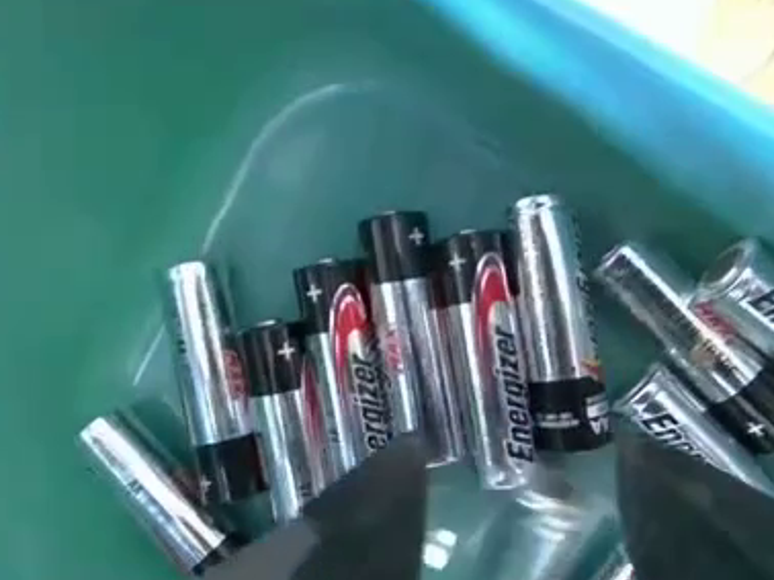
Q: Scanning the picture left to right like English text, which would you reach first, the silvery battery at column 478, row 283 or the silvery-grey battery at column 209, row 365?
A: The silvery-grey battery.
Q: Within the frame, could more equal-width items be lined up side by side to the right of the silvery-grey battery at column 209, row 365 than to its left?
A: Yes.
